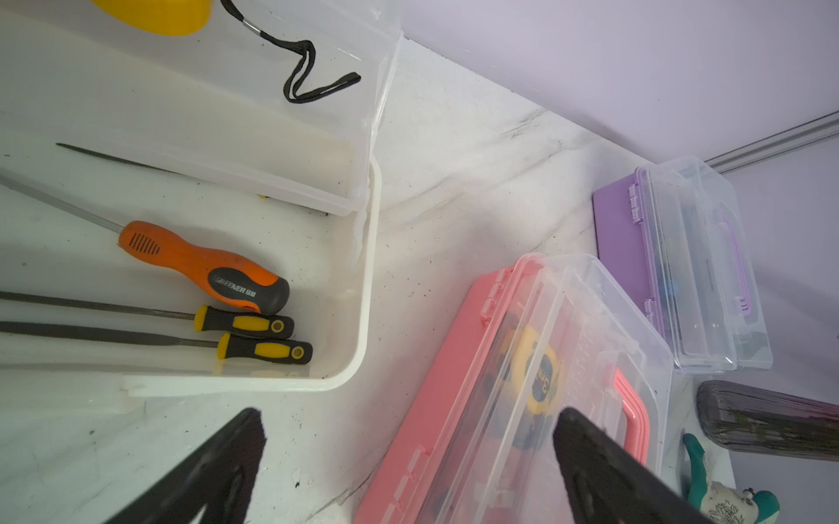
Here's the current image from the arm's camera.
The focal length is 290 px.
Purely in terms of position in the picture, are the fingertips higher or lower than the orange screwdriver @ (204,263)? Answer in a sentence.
In the picture, the fingertips appear lower than the orange screwdriver @ (204,263).

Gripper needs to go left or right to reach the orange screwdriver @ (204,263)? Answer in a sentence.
From the hand's current position, the orange screwdriver @ (204,263) is to the left.

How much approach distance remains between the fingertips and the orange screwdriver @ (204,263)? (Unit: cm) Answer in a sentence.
Depth-wise, along the approach, the orange screwdriver @ (204,263) lies in front of the fingers by 10.6 centimetres.

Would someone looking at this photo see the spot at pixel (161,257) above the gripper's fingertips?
Yes.

